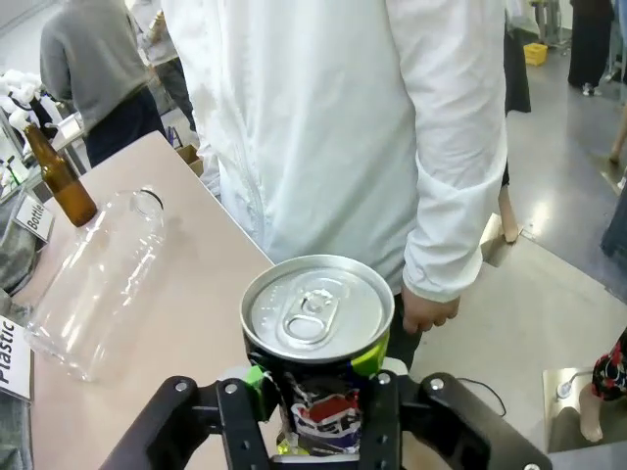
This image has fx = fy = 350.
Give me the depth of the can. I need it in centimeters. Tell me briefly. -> About 11.0 centimeters from the camera.
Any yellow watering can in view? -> no
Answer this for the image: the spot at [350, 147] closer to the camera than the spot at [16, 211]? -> yes
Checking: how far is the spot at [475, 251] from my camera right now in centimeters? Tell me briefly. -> Roughly 36.9 centimeters.
